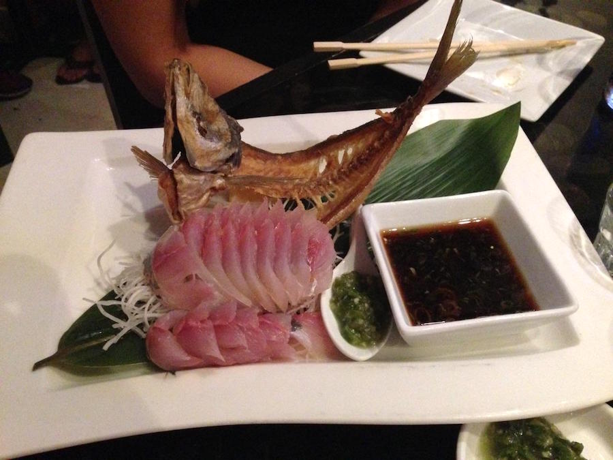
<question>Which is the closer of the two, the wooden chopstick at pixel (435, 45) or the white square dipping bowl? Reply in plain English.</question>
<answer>Of the white square dipping bowl and the wooden chopstick at pixel (435, 45), the one nearer the lens is the white square dipping bowl.</answer>
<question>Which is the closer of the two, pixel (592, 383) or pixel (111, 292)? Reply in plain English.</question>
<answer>Of pixel (111, 292) and pixel (592, 383), the one nearer the lens is pixel (592, 383).</answer>
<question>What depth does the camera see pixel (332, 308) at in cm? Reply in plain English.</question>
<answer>In camera coordinates, pixel (332, 308) has a depth of 33.0 cm.</answer>
